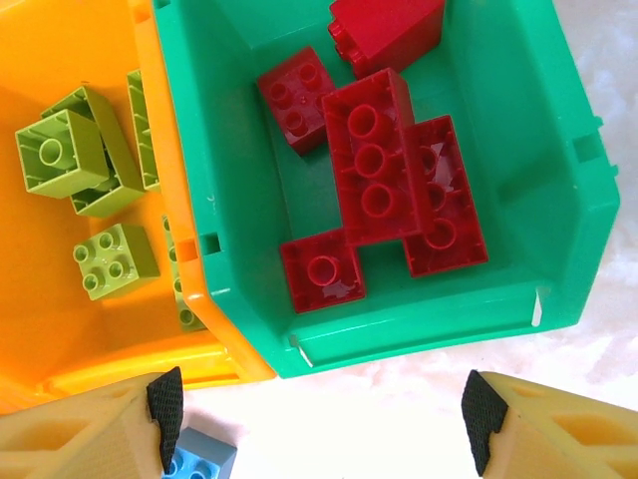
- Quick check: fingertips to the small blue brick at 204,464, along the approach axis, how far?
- 5.5 cm
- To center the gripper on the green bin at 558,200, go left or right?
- Right
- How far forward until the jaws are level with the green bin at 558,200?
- 4.0 cm
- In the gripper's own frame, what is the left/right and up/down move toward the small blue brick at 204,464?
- 5.6 cm to the left, then 10.7 cm down
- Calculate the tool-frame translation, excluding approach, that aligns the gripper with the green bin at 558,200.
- 7.0 cm to the right, then 3.4 cm up
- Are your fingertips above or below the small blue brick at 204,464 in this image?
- Above
